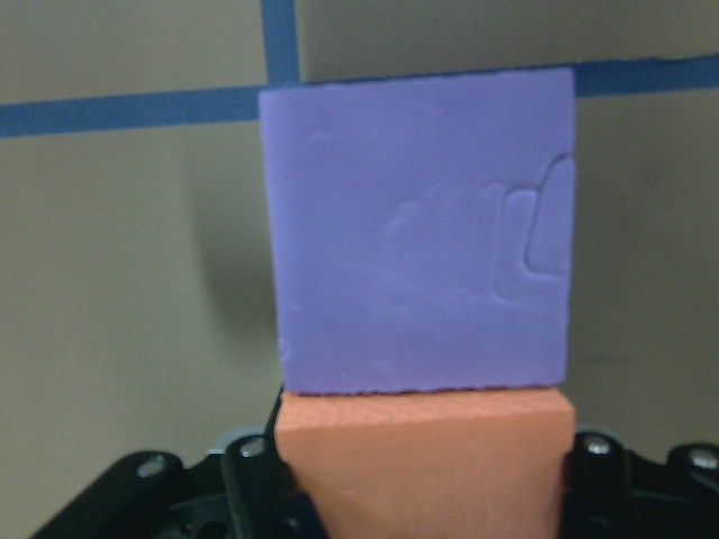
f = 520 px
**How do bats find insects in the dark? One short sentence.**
Many bats use echolocation, making calls and listening for the echoes.

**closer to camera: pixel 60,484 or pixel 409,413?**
pixel 409,413

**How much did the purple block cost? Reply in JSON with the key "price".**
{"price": "can't tell from the photo"}

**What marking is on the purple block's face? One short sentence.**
It has shallow curved lines pressed into its face, most clearly near the right edge.

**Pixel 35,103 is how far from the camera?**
16.8 cm

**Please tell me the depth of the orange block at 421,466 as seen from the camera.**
11.1 cm

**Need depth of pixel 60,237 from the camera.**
17.5 cm

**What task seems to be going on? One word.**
Stacking

